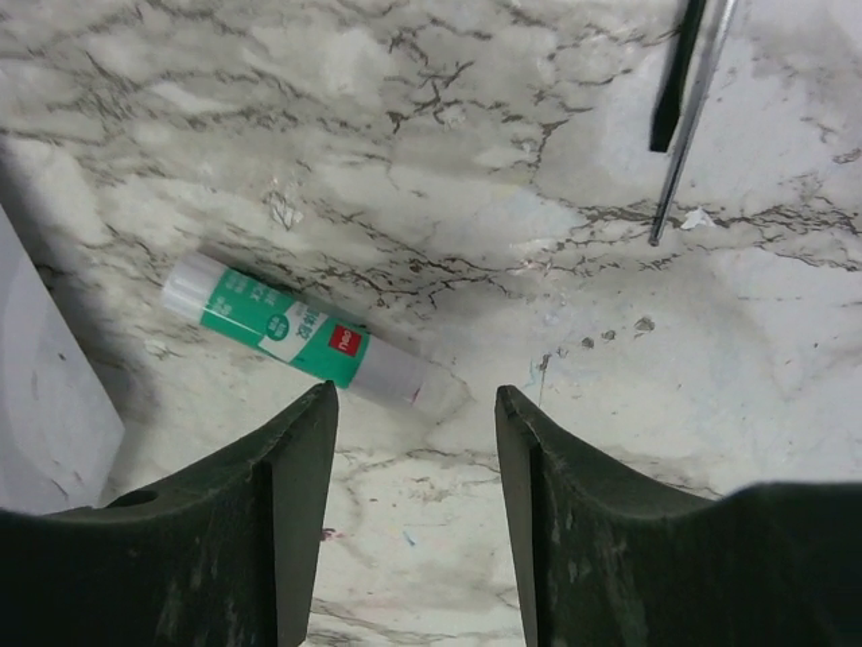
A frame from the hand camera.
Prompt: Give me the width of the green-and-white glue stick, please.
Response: 0.018 m

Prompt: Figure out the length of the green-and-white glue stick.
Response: 0.104 m

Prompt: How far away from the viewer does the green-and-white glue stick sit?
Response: 0.149 m

